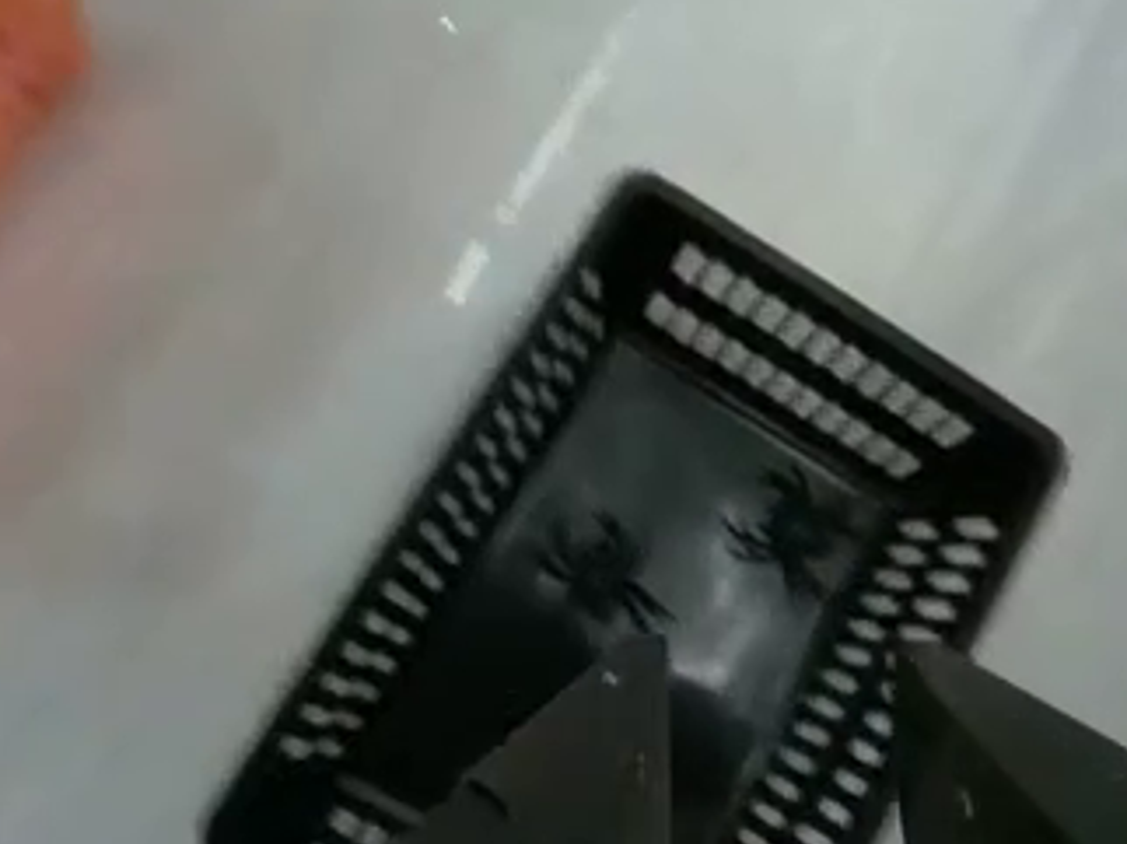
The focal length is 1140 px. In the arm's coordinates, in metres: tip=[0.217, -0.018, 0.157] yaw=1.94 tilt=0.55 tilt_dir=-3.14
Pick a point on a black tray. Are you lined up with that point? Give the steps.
Black tray: at (642, 607)
Going straight down, the gripper lands at: (577, 682)
Gap right in the picture ≈ 0.015 m
Gap up in the picture ≈ 0.018 m
Picture right, in the arm's axes = (cos(yaw), sin(yaw)) = (cos(1.94), sin(1.94)) = (-0.361, 0.933)
Picture up, in the arm's axes = (-sin(yaw), cos(yaw)) = (-0.933, -0.361)
Move = gap right × picture right + gap up × picture up = 0.015 × (-0.361, 0.933) + 0.018 × (-0.933, -0.361) = (-0.022, 0.007) m
Target = tip + move = (0.217, -0.018) + (-0.022, 0.007) = (0.195, -0.011) m
Length of the move = √((-0.022)² + 0.007²) = 0.023 m
Lined up (within 0.02 m)? 0.023 ≥ 0.02, so no
